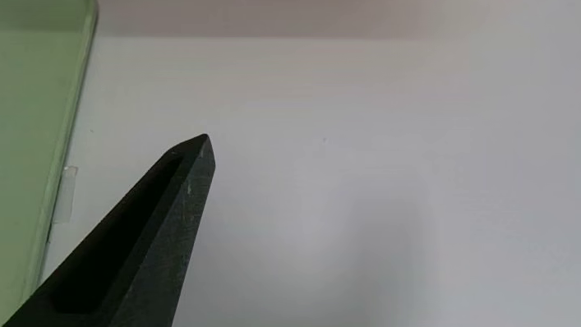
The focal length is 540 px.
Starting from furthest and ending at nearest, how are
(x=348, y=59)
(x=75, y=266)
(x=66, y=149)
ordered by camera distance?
(x=348, y=59) > (x=66, y=149) > (x=75, y=266)

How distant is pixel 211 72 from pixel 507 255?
19.5 centimetres

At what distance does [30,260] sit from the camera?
0.263 meters

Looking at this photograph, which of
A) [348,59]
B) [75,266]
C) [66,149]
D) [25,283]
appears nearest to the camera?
[75,266]

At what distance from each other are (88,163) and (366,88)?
15.6 cm

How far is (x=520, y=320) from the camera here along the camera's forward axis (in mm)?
243

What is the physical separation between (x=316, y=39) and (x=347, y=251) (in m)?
0.140

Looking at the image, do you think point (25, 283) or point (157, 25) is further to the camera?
point (157, 25)

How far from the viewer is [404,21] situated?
34.4 cm

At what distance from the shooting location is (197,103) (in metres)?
0.312

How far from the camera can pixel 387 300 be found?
9.85 inches

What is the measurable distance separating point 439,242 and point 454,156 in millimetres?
54

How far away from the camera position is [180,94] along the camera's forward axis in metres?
0.315

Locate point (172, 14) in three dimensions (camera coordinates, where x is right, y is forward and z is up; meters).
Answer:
(-0.071, 0.347, 0.092)

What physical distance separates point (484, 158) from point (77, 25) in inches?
9.85

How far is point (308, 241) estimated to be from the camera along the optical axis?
0.267 m

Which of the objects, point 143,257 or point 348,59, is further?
point 348,59

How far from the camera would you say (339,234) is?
0.268m

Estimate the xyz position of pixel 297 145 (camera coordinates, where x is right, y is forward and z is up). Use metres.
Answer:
(0.005, 0.296, 0.010)

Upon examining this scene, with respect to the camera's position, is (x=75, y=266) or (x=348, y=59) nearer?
(x=75, y=266)

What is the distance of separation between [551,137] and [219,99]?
7.61 inches

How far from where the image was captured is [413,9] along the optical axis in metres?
0.349

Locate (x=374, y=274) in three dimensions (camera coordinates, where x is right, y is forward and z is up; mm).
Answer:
(41, 257, -54)
